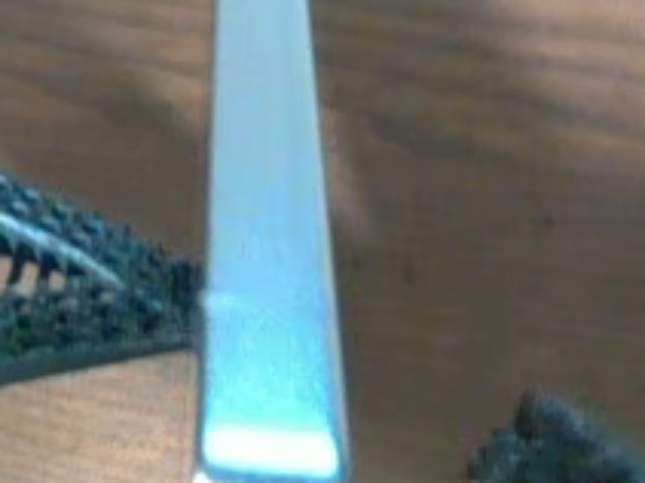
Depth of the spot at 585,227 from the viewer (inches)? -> Depth: 11.4 inches.
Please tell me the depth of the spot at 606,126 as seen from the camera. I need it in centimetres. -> The depth is 30.1 centimetres.
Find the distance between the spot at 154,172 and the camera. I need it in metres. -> It's 0.301 metres away.
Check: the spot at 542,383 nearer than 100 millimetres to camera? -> nope
